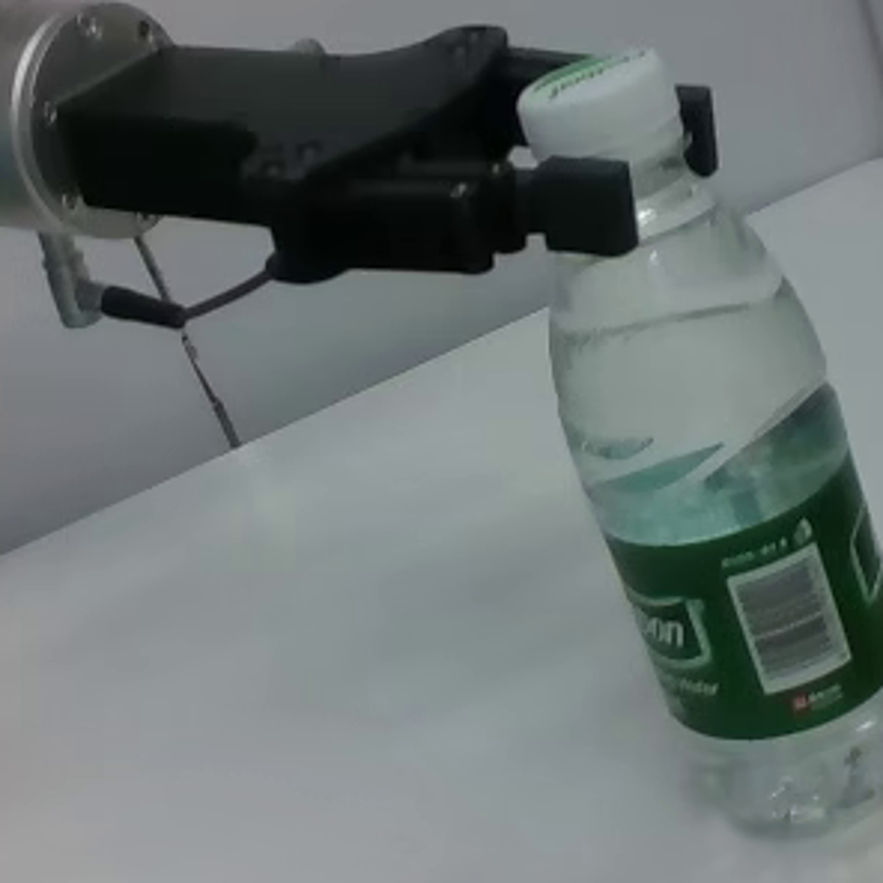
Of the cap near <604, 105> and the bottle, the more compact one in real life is the cap.
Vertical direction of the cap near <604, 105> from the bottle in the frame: up
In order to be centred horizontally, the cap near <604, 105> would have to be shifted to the left.
